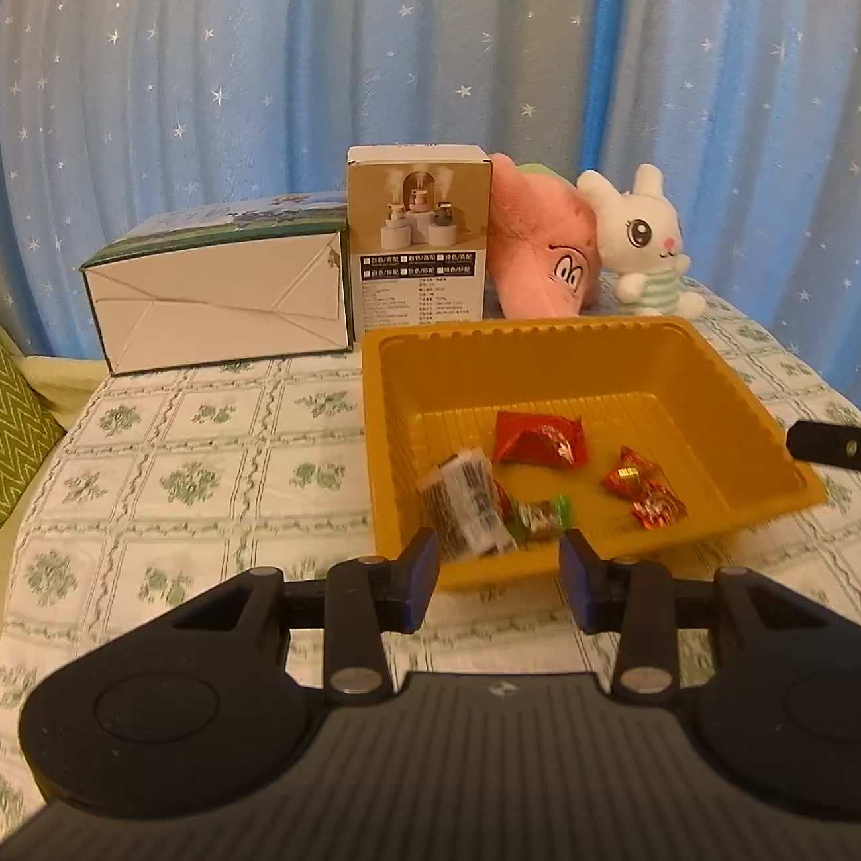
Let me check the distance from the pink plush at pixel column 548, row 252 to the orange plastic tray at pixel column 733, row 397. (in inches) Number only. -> 9.6
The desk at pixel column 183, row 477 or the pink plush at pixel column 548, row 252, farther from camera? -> pink plush
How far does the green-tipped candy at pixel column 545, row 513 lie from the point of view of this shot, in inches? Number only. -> 11.8
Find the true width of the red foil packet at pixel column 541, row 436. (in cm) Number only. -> 3.7
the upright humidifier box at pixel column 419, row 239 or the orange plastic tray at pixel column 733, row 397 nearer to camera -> orange plastic tray
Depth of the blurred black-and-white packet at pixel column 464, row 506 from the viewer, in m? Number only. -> 0.270
